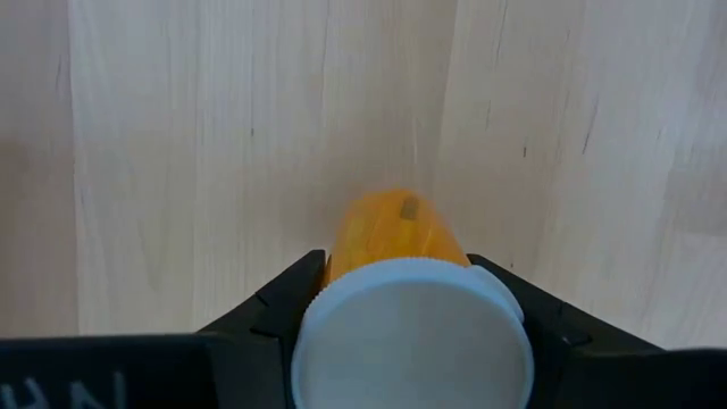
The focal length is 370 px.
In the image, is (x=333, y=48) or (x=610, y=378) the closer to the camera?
(x=610, y=378)

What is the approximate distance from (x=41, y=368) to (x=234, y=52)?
0.417 feet

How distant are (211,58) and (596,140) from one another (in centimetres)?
15.2

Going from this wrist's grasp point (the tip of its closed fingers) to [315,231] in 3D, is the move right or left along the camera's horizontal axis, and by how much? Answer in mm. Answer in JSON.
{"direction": "left", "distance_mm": 31}

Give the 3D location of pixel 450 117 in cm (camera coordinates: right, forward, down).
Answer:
(3.2, 14.2, -3.5)

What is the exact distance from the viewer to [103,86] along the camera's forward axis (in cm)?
13.8

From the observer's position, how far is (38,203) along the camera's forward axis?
0.146m

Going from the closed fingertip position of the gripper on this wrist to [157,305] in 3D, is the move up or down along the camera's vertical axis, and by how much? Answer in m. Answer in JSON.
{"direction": "down", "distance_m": 0.022}

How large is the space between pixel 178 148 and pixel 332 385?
0.388 ft

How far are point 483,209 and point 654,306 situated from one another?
3.45 inches

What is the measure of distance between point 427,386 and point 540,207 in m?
0.109

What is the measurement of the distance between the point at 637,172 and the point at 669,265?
0.143 feet

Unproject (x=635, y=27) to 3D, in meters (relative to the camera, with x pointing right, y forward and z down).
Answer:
(0.101, 0.136, -0.067)

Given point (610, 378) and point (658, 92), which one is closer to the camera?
point (610, 378)

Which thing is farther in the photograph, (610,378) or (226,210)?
(226,210)

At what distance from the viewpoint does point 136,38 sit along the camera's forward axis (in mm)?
136

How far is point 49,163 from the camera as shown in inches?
5.63

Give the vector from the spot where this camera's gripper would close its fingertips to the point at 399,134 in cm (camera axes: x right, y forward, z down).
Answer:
(0.3, 3.3, -4.7)

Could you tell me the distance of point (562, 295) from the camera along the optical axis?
15.5 cm

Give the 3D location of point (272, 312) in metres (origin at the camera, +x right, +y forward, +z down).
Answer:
(-0.018, 0.069, 0.020)

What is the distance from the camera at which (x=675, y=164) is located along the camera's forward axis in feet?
0.477

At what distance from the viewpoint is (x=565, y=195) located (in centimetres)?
14.7

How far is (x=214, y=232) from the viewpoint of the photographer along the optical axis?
149 millimetres

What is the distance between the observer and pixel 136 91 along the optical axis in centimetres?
13.9

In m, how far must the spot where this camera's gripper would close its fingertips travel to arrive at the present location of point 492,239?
0.058
